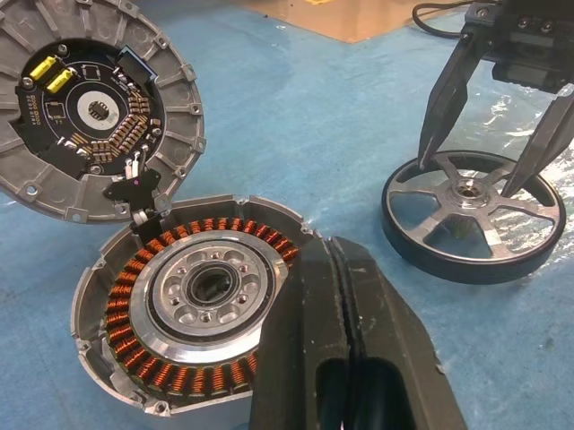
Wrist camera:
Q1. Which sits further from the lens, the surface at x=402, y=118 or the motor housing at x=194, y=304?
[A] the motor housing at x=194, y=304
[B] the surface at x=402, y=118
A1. [B] the surface at x=402, y=118

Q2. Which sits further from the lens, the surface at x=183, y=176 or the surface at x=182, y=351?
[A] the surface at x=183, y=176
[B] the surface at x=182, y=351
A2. [A] the surface at x=183, y=176

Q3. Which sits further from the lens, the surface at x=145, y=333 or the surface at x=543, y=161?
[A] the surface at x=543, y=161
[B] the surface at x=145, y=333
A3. [A] the surface at x=543, y=161

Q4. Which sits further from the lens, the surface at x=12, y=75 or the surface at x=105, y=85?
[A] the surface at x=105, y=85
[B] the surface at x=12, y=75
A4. [A] the surface at x=105, y=85

